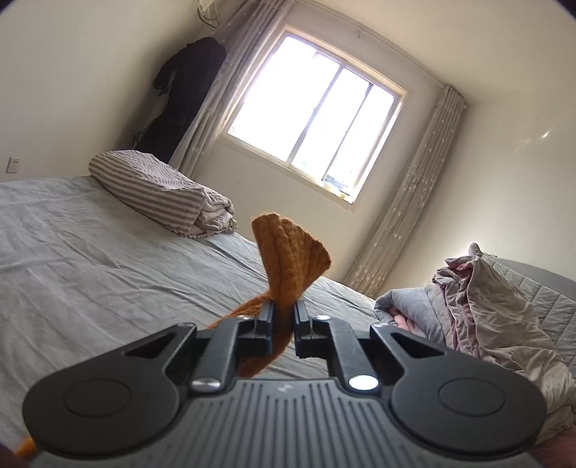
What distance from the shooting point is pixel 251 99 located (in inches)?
87.99

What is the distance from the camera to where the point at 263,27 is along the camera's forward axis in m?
1.828

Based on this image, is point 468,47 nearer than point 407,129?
Yes

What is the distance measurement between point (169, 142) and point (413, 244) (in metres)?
2.285

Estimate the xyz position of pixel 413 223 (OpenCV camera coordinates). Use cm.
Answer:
(119.6, -18.0, 228.3)

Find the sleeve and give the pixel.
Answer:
[288, 262]

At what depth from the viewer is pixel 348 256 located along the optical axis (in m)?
2.446

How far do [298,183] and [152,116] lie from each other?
4.692ft

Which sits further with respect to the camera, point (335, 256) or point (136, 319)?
point (335, 256)

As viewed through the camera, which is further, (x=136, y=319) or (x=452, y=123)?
(x=452, y=123)

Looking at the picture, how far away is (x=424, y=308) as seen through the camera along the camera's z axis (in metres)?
0.940

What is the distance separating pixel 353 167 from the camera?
95.77 inches

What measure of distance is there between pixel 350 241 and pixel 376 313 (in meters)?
1.285

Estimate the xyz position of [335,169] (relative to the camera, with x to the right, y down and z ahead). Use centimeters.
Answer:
(47.6, -68.3, 243.3)

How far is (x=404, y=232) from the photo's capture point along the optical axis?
7.519ft

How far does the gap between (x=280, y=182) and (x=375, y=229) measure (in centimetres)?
96.0

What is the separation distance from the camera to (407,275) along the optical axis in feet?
7.145

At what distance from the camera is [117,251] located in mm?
564
